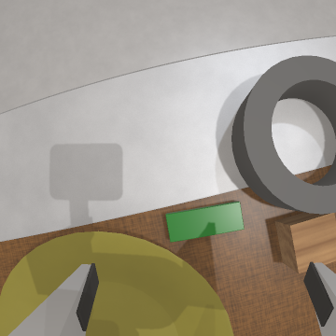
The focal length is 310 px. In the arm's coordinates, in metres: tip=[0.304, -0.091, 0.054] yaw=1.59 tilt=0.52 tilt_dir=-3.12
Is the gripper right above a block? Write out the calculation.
Block: pixel (204, 221)
Spot straight below the gripper: (191, 234)
Gap right in the image ~ 0.009 m
Gap up in the image ~ 0.010 m
Image right, in the arm's axes = (cos(yaw), sin(yaw)) = (cos(1.59), sin(1.59)) = (-0.019, 1.000)
Image up, in the arm's axes = (-sin(yaw), cos(yaw)) = (-1.000, -0.019)
Move = gap right * image right + gap up * image up = 0.009 * (-0.019, 1.000) + 0.010 * (-1.000, -0.019) = (-0.010, 0.009) m
Target = tip + move = (0.304, -0.091) + (-0.010, 0.009) = (0.294, -0.082) m
Length of the move = sqrt((-0.010)**2 + 0.009**2) = 0.013 m
Lined up (within 0.02 m)? 0.013 < 0.02, so yes
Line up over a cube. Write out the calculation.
Cube: pixel (308, 240)
Spot straight below the gripper: (191, 234)
Gap right in the image ~ 0.083 m
Gap up in the image ~ -0.003 m
Image right, in the arm's axes = (cos(yaw), sin(yaw)) = (cos(1.59), sin(1.59)) = (-0.019, 1.000)
Image up, in the arm's axes = (-sin(yaw), cos(yaw)) = (-1.000, -0.019)
Move = gap right * image right + gap up * image up = 0.083 * (-0.019, 1.000) + (-0.003) * (-1.000, -0.019) = (0.001, 0.083) m
Target = tip + move = (0.304, -0.091) + (0.001, 0.083) = (0.305, -0.008) m
Length of the move = sqrt(0.001**2 + 0.083**2) = 0.083 m
Lined up before moving (within 0.02 m)? 0.083 >= 0.02, so no
